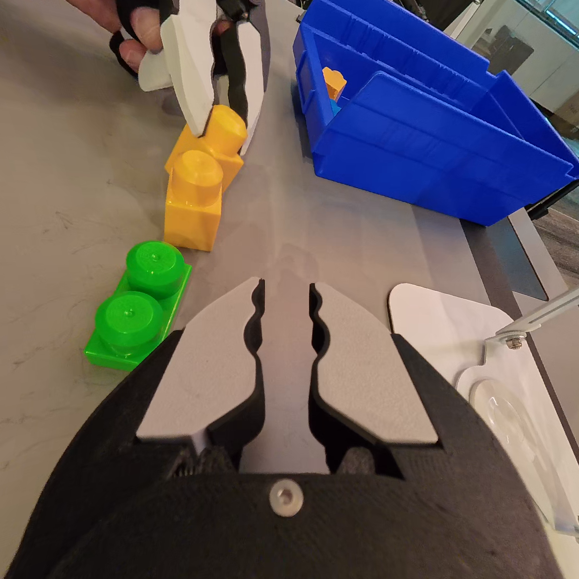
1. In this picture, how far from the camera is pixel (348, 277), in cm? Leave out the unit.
24.2
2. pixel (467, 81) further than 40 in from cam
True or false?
false
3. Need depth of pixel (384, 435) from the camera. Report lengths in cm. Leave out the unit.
6.3
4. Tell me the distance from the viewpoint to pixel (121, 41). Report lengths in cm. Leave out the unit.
23.4
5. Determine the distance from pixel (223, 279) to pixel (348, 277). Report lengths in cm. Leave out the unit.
10.7
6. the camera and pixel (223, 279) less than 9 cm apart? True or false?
false
